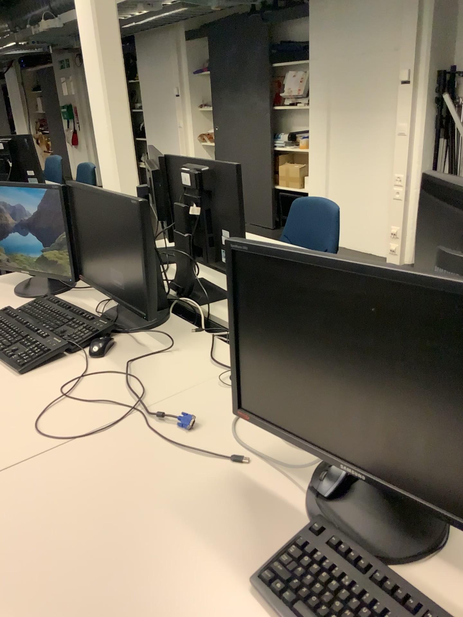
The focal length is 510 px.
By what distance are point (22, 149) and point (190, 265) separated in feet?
7.69

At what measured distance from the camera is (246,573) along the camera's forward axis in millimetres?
812

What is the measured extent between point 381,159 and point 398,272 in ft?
12.8

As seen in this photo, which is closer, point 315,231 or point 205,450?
point 205,450

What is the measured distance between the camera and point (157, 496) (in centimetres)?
99

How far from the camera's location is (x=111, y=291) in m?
1.68

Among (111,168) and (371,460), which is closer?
(371,460)

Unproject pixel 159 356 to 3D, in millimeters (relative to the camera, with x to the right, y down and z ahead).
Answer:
(-211, 162, 1510)

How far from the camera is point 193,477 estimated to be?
103 centimetres

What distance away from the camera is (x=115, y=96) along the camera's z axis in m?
3.39

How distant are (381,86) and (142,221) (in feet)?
11.0

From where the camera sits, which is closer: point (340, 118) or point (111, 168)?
point (111, 168)

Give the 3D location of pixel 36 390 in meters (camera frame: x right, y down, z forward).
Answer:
(-0.52, 0.24, 1.37)

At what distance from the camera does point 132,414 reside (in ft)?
4.08

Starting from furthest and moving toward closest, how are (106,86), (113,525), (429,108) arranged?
1. (429,108)
2. (106,86)
3. (113,525)

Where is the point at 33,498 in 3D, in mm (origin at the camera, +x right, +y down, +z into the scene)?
(-384, 385, 998)

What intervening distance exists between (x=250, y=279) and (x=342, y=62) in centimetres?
408

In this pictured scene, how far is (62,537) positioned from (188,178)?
1336 mm

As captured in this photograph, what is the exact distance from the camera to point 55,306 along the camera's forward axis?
1852 mm

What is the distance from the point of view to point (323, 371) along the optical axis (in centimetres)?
84

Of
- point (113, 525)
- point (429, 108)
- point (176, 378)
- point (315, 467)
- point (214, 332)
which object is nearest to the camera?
point (113, 525)

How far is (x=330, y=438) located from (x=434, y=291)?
1.10 feet

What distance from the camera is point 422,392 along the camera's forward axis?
2.36ft
